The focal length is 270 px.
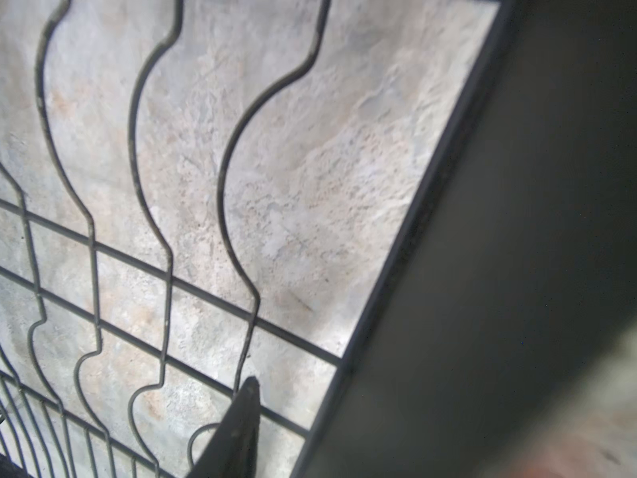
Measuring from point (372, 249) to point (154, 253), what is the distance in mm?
101

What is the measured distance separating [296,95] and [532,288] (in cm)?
9.4

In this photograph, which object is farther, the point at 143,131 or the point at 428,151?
the point at 143,131

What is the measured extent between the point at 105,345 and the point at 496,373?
0.21 meters

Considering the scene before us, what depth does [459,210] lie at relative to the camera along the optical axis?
86mm

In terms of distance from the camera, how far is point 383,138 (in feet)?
0.28

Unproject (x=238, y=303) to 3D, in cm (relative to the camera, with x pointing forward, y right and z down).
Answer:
(12.1, -3.7, 2.8)

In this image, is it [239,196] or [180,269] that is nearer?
[239,196]

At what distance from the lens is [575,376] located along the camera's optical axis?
0.09 metres

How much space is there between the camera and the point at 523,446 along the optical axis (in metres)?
0.11

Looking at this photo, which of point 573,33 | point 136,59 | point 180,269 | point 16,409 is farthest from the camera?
point 16,409

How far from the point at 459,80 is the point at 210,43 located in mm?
77

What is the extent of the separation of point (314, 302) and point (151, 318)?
0.10m

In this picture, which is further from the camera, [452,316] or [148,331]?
[148,331]

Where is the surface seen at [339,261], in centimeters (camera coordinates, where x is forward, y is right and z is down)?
(10.2, 0.7, 0.8)

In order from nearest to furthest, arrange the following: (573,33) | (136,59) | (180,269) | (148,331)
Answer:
(573,33) < (136,59) < (180,269) < (148,331)

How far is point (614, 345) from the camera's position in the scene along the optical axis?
0.291ft

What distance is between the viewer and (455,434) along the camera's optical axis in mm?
115

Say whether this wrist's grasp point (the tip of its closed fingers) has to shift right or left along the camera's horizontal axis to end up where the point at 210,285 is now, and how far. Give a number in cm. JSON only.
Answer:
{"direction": "left", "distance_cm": 4.3}

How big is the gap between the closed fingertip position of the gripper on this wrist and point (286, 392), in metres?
0.04

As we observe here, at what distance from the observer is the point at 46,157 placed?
12.0cm

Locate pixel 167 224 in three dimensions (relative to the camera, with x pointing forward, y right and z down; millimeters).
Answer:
(116, -68, -6)

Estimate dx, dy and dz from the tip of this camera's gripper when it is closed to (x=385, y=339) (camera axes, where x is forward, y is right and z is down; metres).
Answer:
(0.014, 0.034, -0.013)

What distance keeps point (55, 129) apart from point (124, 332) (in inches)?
4.14

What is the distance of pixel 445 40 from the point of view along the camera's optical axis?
73 mm

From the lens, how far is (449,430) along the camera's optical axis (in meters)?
0.12

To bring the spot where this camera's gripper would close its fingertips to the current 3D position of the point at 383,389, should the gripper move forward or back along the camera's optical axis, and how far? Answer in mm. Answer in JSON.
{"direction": "forward", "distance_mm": 23}
